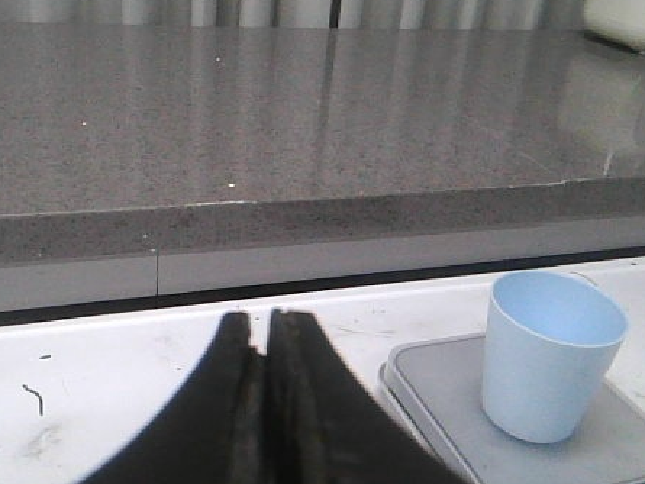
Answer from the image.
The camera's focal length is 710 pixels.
Query: closer one? the spot at pixel [389, 121] / the spot at pixel [21, 226]
Return JSON.
Result: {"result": "spot at pixel [21, 226]"}
Query: closer one? the spot at pixel [642, 284] / the spot at pixel [445, 361]
Return JSON.
Result: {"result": "spot at pixel [445, 361]"}
Query: closer one? the spot at pixel [642, 202] / the spot at pixel [522, 391]
Return JSON.
Result: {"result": "spot at pixel [522, 391]"}
Query: How far into the scene is the spot at pixel [351, 144], counting from the camera in centimeters? Return JSON.
Result: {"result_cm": 70.8}
Query: How far is the spot at pixel [522, 391] from the spot at pixel [389, 121] in centimeters? Return JSON.
Result: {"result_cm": 42.3}
Query: What is the direct line distance between the spot at pixel [351, 144] and the spot at pixel [642, 284] in centimeters? Return JSON.
Result: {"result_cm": 30.9}
Query: How much is the distance from the spot at pixel [21, 226] to the spot at pixel [445, 361] in centimeters? Return JSON.
Result: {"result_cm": 32.2}
